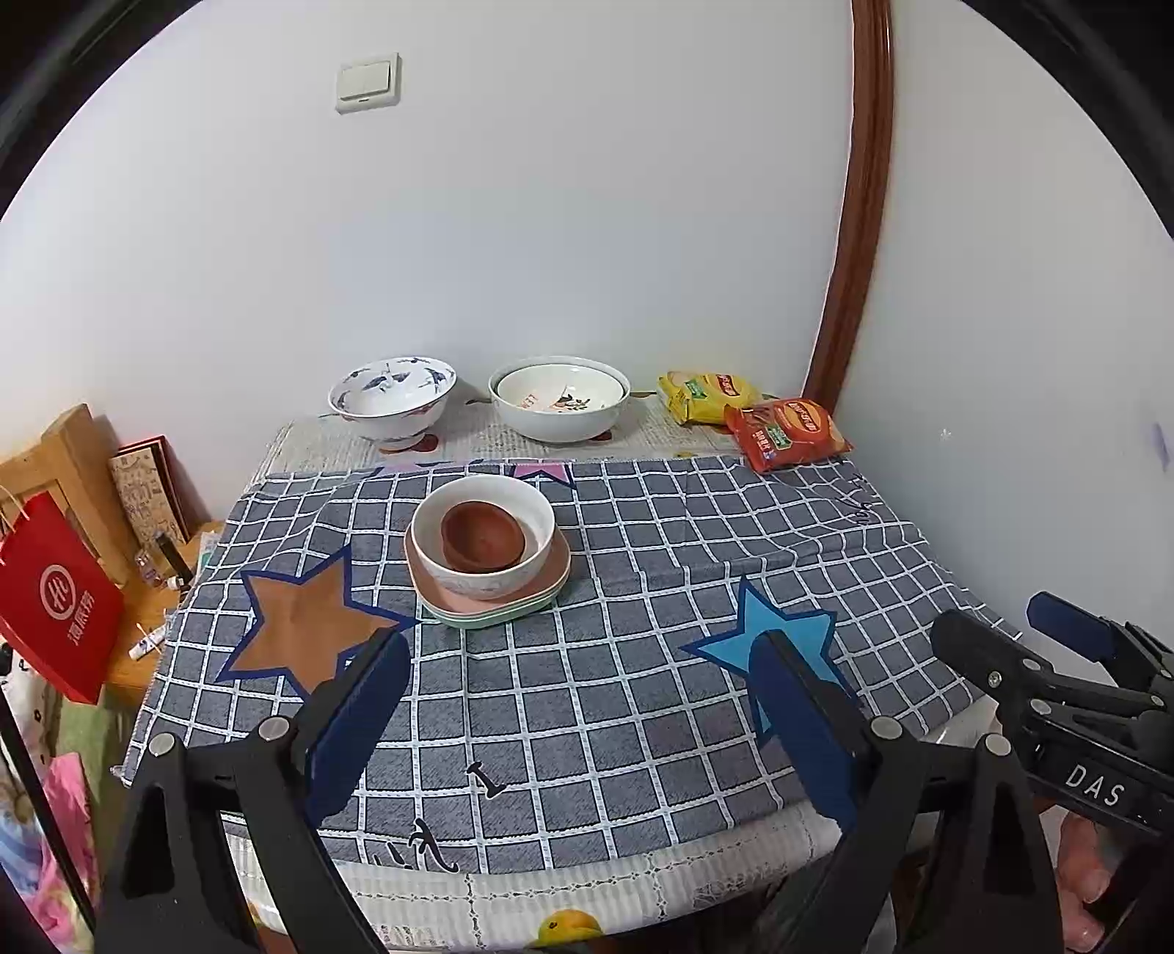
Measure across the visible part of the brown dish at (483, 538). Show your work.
True size ~ 7.2 cm
Edge pixels: (441, 537), (524, 537)
Size in the image = 524 - 441 = 83 px
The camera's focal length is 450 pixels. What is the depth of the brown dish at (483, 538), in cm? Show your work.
Distance = focal length * true size / size in the image = 450 * 7.2 / 83 = 39.0 cm
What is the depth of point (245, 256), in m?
0.451
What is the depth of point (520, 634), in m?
0.373
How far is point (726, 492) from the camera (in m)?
0.548
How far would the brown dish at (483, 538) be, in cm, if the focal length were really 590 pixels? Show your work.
Distance = focal length * true size / size in the image = 590 * 7.2 / 83 = 51.2 cm
